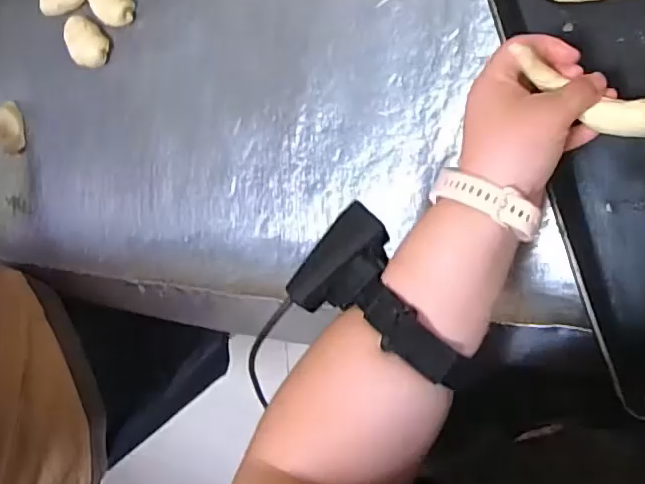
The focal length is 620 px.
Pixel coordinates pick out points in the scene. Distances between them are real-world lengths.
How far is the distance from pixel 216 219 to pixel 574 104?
36.8 cm

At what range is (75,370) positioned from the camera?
70.8cm

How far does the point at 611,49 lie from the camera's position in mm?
400

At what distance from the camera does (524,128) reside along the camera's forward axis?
333mm

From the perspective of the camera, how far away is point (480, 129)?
34.9 centimetres

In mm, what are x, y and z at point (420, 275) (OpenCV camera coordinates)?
(53, 18, 334)

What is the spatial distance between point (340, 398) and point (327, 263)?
79 mm

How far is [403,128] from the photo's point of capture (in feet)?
1.618

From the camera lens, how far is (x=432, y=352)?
328 millimetres

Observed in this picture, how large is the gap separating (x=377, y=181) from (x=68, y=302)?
0.430 metres

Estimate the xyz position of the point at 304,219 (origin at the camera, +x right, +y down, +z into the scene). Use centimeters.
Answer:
(-1.6, -1.9, 55.2)

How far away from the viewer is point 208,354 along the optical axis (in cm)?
90.6

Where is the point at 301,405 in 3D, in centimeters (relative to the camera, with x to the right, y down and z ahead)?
(-1.5, 8.9, 33.5)

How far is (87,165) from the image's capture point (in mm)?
678

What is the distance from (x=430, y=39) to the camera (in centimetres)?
46.8
